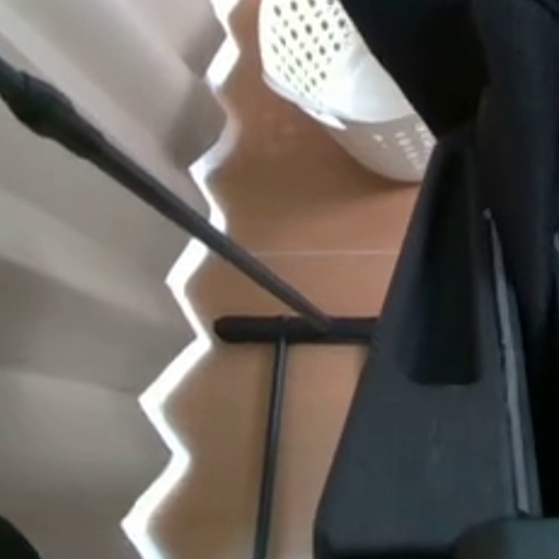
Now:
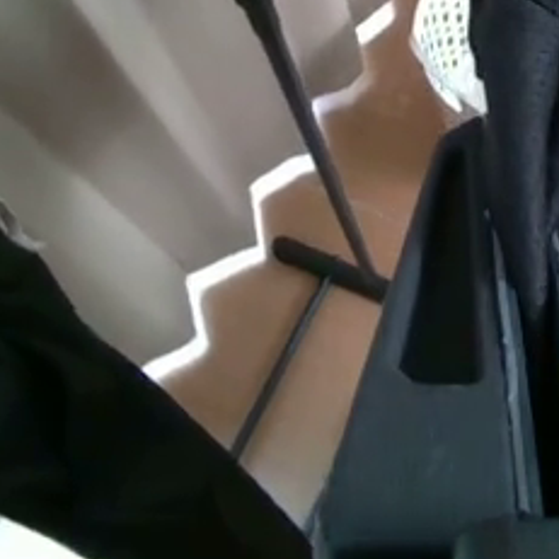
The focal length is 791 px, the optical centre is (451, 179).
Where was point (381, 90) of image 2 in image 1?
[257, 130]
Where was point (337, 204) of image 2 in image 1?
[250, 271]
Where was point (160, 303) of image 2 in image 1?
[124, 442]
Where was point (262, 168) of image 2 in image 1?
[167, 261]
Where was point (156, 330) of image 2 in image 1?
[129, 472]
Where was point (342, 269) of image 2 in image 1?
[292, 327]
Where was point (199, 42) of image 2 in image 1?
[40, 170]
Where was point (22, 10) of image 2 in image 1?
out of view
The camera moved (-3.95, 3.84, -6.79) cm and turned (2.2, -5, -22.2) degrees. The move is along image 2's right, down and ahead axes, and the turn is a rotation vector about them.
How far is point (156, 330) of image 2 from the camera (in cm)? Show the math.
In image 1: (129, 472)
Lens distortion: small
With the camera's turn undone = (129, 472) rotated by (-2.2, 5, 22.2) degrees = (113, 367)
Parallax in x = 113 - 156 = -43 px
Pixels from centre = 113 - 451 = -338 px
Depth = (focal length · move right - pixels from centre · move ahead) / parallax = (791 · (-3.95) - (-338) · (-6.79)) / (-43) = (-3124.45 - 2295.02) / (-43) = -5419.47 / (-43) = 126.0 cm
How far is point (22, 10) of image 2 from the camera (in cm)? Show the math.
In image 1: out of view, so can't triangulate
Estimated depth ≈ 78.2 cm
